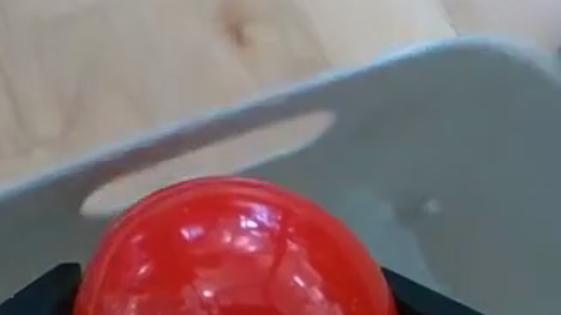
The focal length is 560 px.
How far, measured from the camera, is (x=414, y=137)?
148mm

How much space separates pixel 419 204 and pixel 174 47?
97mm

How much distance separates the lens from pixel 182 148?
0.354 ft

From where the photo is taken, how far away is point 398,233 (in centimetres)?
18.2

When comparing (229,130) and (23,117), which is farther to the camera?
(23,117)

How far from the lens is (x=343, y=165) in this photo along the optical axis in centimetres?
15.8

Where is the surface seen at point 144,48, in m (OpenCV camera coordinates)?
(-0.048, -0.038, 0.193)

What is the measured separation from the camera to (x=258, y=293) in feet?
0.24

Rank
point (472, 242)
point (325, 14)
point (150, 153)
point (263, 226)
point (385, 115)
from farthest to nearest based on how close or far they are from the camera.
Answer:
1. point (325, 14)
2. point (472, 242)
3. point (385, 115)
4. point (150, 153)
5. point (263, 226)

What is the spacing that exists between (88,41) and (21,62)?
2.4 cm

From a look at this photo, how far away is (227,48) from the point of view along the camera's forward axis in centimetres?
19.8

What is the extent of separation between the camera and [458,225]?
0.17 m

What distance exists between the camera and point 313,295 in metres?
0.08

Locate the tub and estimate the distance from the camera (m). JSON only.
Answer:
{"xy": [522, 144], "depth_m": 0.132}

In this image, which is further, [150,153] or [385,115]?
[385,115]

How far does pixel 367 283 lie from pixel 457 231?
96 mm

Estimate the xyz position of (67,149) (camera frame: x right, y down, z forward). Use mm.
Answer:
(-71, -3, 177)
